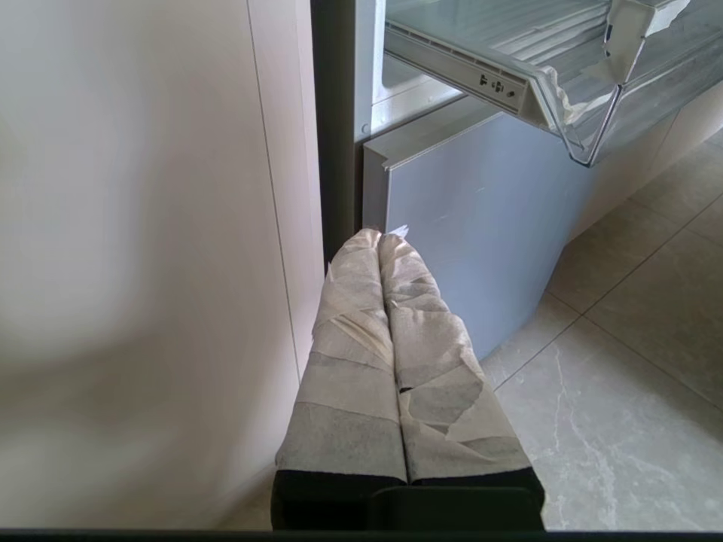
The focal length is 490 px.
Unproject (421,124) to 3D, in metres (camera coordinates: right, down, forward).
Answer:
(0.072, -0.180, 0.614)

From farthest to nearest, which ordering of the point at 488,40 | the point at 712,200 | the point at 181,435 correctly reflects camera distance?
the point at 712,200 → the point at 181,435 → the point at 488,40

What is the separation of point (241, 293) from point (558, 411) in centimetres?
92.9

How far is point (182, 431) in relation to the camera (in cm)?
72.8

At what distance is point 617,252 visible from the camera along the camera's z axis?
5.294ft

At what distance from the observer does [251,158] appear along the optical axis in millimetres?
515

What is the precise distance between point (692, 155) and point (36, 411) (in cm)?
228.4

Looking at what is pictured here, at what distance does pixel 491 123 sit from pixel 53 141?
49.2 cm

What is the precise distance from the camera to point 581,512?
107.5 centimetres

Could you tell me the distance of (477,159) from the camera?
66.4cm

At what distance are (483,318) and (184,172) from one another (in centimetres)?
77.8

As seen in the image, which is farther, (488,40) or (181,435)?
(181,435)

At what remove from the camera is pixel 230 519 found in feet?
3.366

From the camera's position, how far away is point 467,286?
2.959 feet

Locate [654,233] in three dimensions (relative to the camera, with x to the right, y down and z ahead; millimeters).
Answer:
(965, -123, 1682)

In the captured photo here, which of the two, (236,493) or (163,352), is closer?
(163,352)

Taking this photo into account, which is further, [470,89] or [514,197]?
[514,197]

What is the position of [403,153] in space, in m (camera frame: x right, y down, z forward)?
(0.046, -0.134, 0.570)

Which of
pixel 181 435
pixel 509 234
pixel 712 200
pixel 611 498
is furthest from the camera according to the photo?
pixel 712 200

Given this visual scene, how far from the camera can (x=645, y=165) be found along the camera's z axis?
1.630 metres

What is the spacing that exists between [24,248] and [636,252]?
5.502ft

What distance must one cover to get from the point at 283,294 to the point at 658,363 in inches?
44.21

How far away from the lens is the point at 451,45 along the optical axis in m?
0.504
